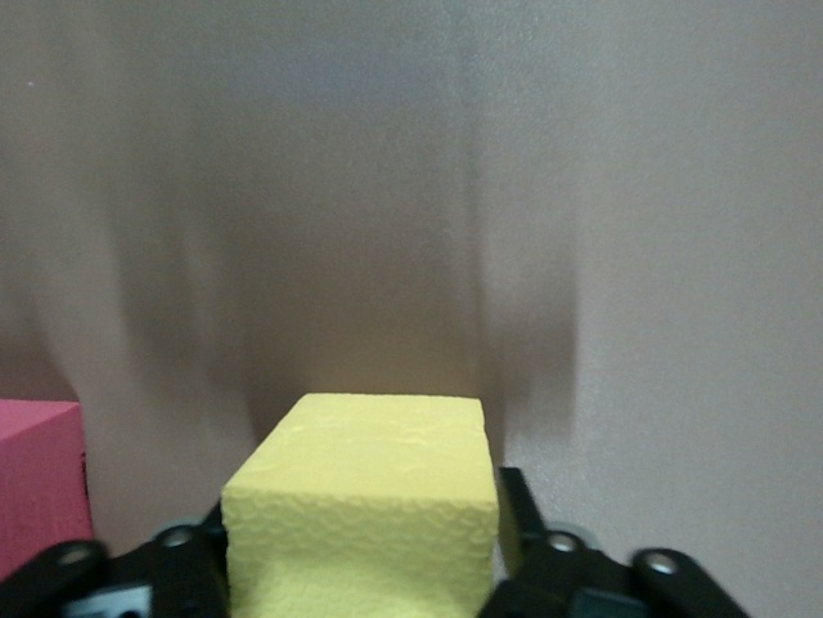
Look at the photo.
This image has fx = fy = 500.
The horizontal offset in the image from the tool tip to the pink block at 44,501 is 0.108m to the left.
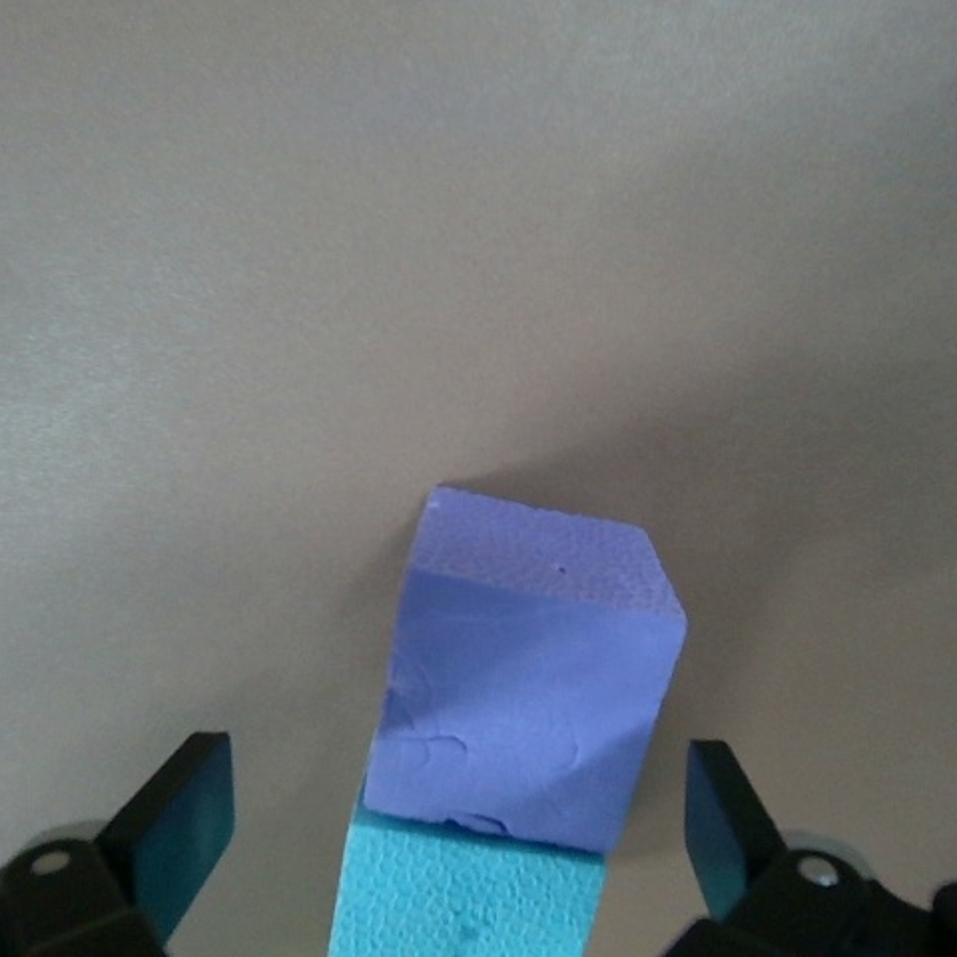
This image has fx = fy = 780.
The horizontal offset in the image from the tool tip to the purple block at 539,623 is 0.016m to the right.
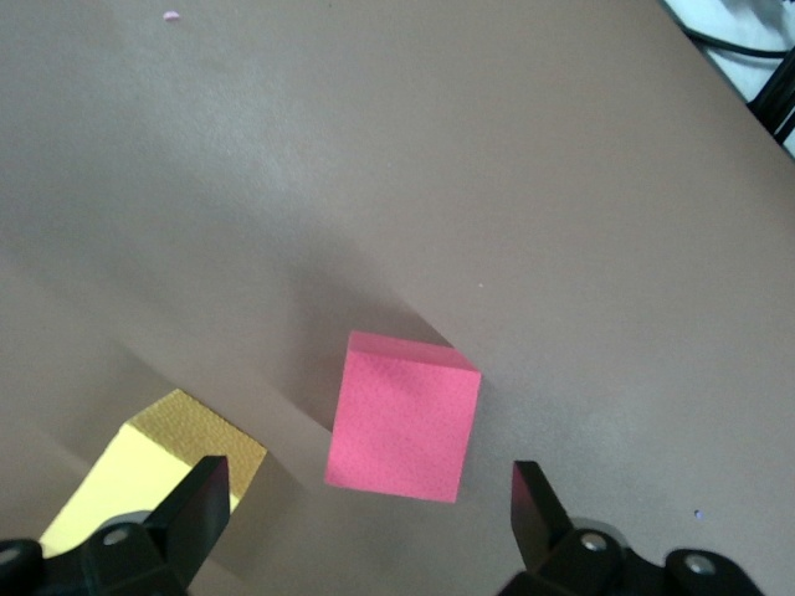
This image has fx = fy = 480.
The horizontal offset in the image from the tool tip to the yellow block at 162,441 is 0.095m to the left.
